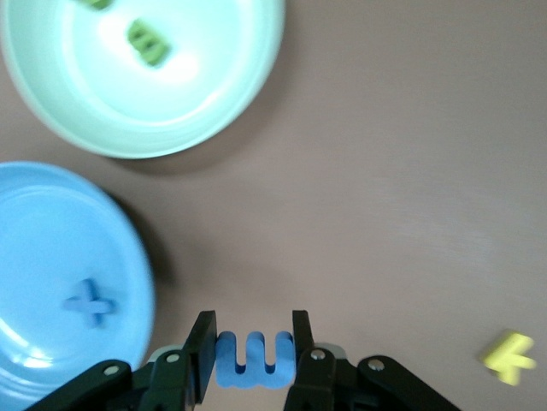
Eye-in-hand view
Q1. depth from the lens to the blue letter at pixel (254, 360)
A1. roughly 5.8 inches

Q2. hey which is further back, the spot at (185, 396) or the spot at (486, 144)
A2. the spot at (486, 144)

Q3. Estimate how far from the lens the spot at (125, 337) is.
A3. roughly 10.1 inches

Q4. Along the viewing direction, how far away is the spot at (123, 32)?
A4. roughly 10.3 inches

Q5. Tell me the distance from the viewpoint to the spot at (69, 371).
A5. roughly 10.4 inches

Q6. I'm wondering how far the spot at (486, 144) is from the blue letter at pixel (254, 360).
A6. roughly 8.7 inches

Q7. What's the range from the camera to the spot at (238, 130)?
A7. roughly 10.1 inches

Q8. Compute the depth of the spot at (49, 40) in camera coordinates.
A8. roughly 10.2 inches

